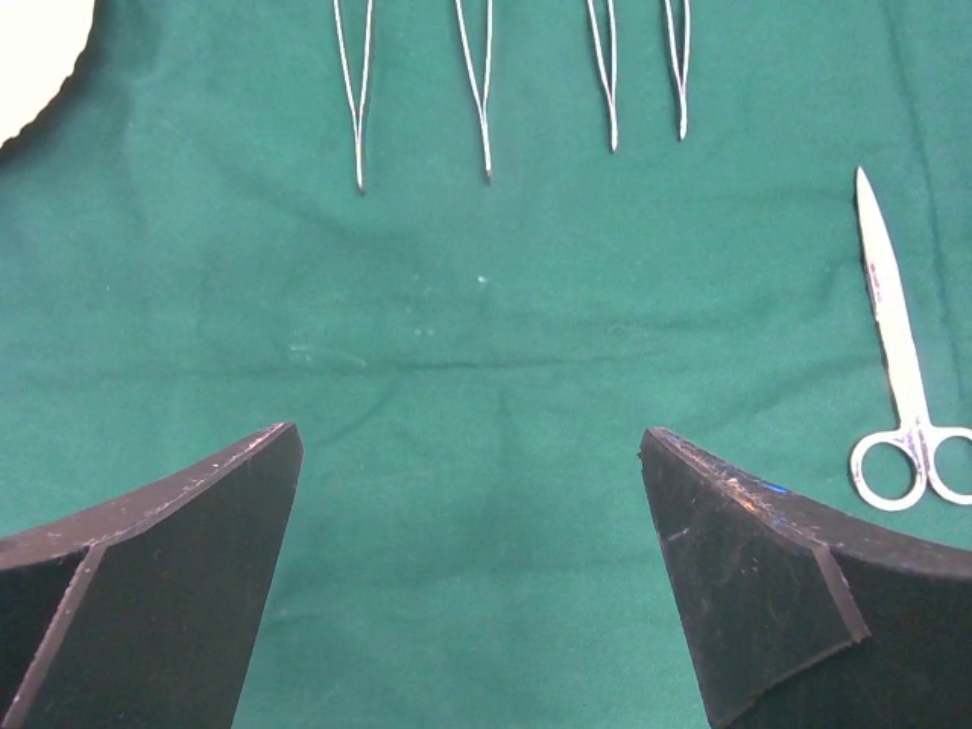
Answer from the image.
**is the gripper right of the scissor blade**
No.

**Relative to my fingertips, how far to the side is the paired scissors? Measure in m.**
0.167 right

